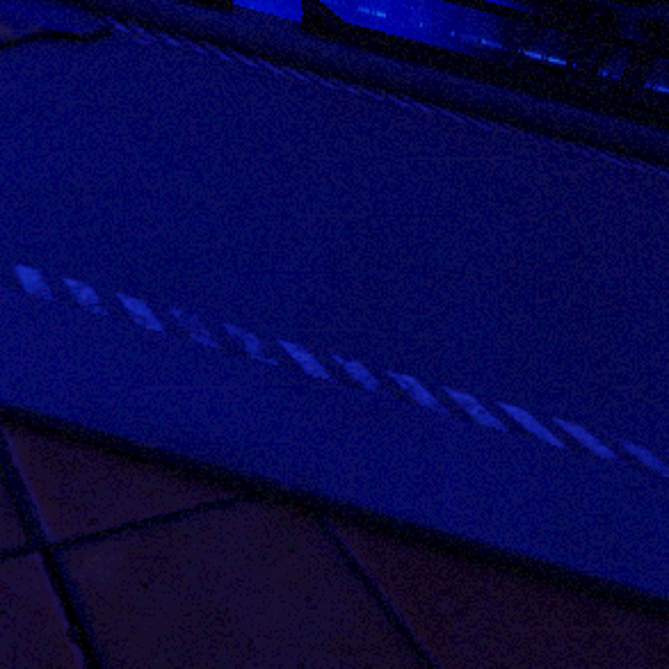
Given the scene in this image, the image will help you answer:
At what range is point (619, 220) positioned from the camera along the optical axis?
11.1 ft

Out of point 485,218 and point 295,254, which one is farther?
point 485,218

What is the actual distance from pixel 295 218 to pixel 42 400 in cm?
150

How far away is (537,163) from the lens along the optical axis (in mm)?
3900

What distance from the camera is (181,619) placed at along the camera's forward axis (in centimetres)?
102

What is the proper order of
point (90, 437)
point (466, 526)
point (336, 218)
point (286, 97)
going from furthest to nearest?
point (286, 97) → point (336, 218) → point (90, 437) → point (466, 526)

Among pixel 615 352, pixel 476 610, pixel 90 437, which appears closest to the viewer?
pixel 476 610

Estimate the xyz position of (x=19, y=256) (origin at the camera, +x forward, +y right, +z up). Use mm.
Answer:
(2118, -855, 186)

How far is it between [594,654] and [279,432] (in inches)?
27.0

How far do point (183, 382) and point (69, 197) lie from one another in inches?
50.2

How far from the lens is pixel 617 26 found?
13.1 m

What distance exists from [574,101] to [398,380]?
3235 millimetres

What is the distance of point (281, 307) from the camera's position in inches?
84.0

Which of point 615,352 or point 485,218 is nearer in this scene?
point 615,352

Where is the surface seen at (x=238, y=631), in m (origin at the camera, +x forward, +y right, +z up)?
(1.02, -0.14, -0.44)

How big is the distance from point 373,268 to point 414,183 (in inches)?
36.3

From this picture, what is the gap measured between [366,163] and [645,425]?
1876mm

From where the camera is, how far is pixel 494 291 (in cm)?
249

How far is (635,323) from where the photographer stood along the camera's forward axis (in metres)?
2.47

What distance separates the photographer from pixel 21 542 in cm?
110

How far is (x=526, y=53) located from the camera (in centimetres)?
1655

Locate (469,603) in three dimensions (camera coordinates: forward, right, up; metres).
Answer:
(1.13, 0.22, -0.44)

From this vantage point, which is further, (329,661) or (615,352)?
(615,352)
